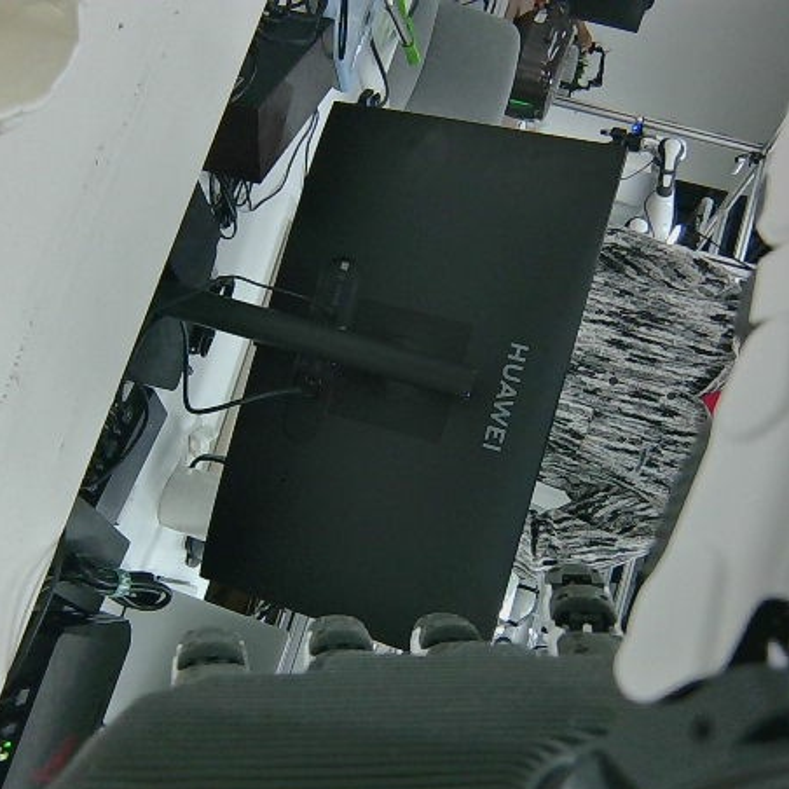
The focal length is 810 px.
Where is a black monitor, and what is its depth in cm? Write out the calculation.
Position in the image: (442, 252)
Edge pixels: (293, 608), (429, 117)
Apparent size = sqrt((429 - 293)^2 + (608 - 117)^2) = 509 px
Real size: about 52.4 cm
Depth = focal length * real size / apparent size = 810 * 52.4 / 509 = 83.4 cm
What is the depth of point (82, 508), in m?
0.732
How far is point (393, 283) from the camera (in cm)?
82.0
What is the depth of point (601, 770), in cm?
8.5
